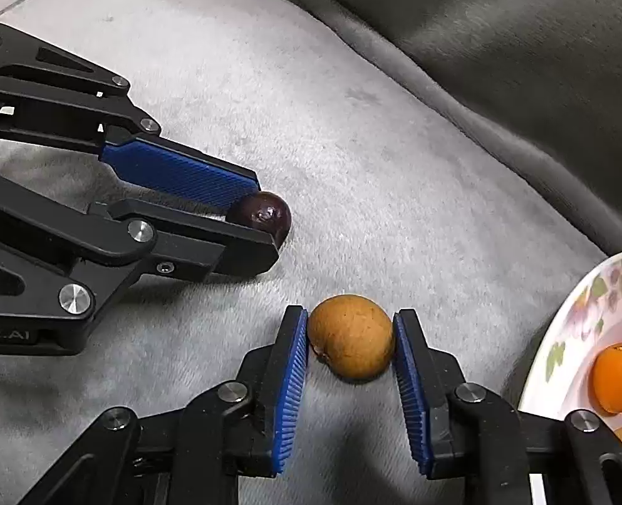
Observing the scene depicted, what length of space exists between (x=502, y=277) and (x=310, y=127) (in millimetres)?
106

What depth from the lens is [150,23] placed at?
0.207 m

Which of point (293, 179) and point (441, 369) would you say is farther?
point (293, 179)

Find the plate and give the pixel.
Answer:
(586, 313)

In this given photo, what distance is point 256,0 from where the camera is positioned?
0.222m

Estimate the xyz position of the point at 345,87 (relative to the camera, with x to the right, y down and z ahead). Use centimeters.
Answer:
(1.7, -8.4, 18.5)

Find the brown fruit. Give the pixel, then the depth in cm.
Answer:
(351, 345), 10.8 cm

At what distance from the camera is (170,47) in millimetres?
194

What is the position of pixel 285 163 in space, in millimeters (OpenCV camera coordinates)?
(-11, -37, 159)

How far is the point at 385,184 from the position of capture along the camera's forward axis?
0.517 feet

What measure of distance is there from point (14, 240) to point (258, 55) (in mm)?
167

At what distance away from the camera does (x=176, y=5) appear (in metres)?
0.217

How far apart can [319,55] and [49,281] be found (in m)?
0.184

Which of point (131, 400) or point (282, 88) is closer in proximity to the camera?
point (131, 400)

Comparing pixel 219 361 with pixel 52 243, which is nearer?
pixel 52 243

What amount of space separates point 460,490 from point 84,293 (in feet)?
0.408

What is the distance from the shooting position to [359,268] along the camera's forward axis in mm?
140

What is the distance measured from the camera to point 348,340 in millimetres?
109

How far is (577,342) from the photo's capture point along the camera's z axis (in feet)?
0.350
